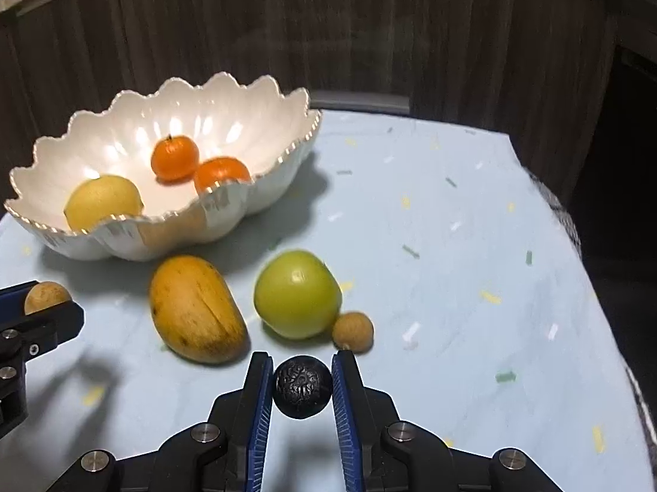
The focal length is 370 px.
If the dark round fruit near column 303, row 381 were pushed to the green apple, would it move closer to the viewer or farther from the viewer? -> farther
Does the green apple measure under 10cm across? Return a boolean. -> true
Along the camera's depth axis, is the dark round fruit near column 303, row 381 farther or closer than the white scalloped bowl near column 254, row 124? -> closer
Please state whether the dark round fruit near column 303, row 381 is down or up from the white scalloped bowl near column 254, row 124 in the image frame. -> down
